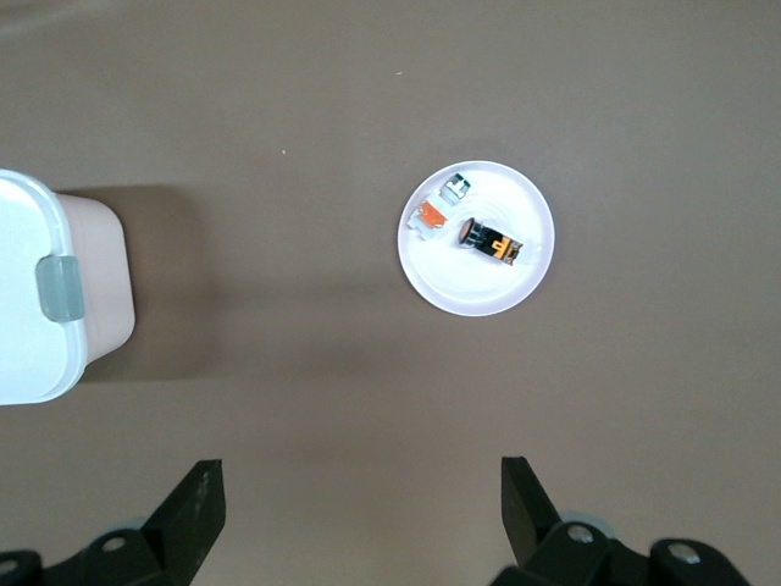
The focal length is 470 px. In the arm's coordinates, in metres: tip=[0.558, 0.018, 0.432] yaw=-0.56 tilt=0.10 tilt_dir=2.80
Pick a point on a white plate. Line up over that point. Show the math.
White plate: at (459, 280)
Where the gripper would land: (414, 295)
Error right in the image ≈ 0.055 m
Error up in the image ≈ 0.019 m
Image right, in the arm's axes = (cos(yaw), sin(yaw)) = (cos(-0.56), sin(-0.56)) = (0.847, -0.531)
Image up, in the arm's axes = (-sin(yaw), cos(yaw)) = (0.531, 0.847)
Move = error right · image right + error up · image up = 0.055 · (0.847, -0.531) + 0.019 · (0.531, 0.847) = (0.057, -0.013) m
New position = tip + move = (0.558, 0.018) + (0.057, -0.013) = (0.615, 0.005) m
Distance to move = √(0.057² + (-0.013)²) = 0.058 m
Lined up already (within 0.02 m)? 0.058 ≥ 0.02, so no
